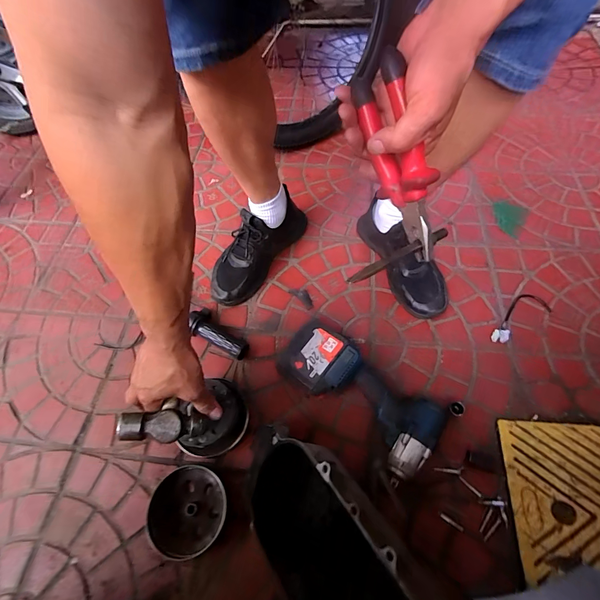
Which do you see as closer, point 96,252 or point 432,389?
point 432,389

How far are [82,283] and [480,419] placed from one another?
2.804 ft

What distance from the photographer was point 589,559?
441 millimetres

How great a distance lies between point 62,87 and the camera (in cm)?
19.1

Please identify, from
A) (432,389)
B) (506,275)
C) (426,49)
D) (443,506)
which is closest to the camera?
(426,49)

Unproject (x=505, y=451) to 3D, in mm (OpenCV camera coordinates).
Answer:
(325, 239, 524)

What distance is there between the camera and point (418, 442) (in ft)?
1.626

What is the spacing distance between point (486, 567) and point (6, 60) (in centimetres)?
116.4

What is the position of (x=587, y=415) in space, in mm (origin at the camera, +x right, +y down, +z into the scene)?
(477, 193, 551)

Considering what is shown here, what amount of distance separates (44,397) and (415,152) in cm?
73.7

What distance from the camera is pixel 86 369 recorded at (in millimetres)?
645

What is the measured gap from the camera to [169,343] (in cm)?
36.9

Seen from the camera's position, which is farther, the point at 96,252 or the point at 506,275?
the point at 96,252

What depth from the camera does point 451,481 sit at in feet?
1.709

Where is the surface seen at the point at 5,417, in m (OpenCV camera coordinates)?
(-0.540, 0.215, 0.607)

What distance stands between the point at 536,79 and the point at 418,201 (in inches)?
6.81

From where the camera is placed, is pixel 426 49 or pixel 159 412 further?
pixel 159 412

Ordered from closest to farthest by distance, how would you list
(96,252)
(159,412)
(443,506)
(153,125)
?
(153,125) < (159,412) < (443,506) < (96,252)

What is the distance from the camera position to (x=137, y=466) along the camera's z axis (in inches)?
21.77

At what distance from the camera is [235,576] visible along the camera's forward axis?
47.9 centimetres

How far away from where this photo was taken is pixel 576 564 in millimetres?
439

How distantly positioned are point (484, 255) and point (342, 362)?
42.3 centimetres

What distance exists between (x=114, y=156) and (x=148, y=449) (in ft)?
1.652
